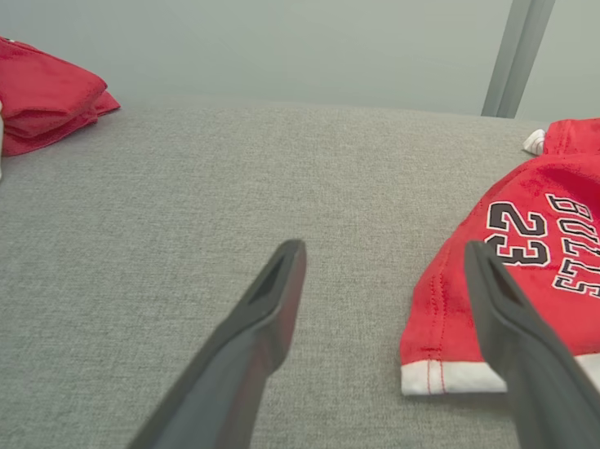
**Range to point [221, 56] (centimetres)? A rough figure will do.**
69 cm.

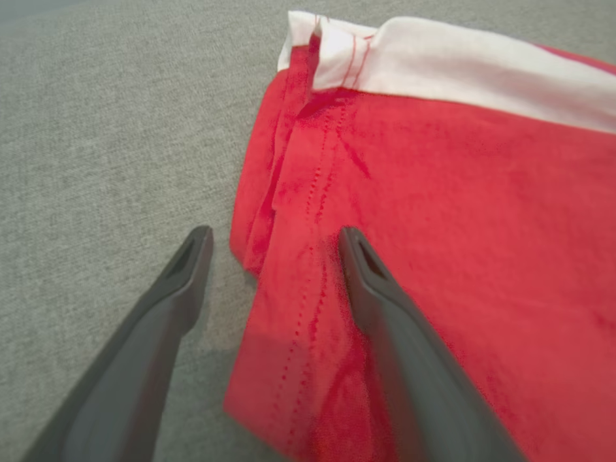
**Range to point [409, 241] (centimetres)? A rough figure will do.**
11 cm.

